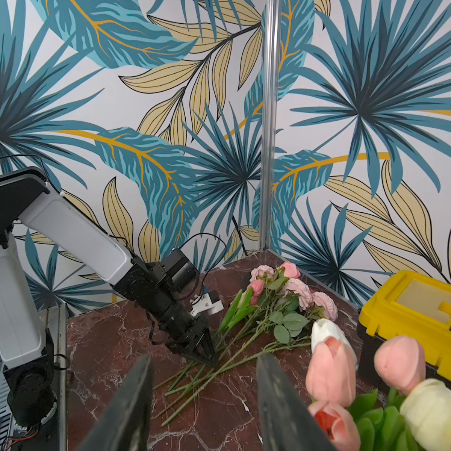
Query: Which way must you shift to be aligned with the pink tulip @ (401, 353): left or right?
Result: right
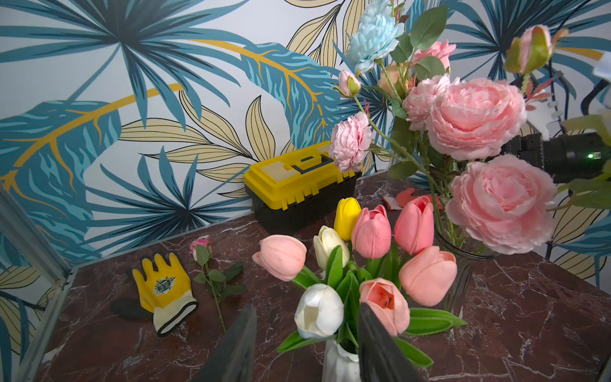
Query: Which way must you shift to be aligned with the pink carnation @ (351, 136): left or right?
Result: right
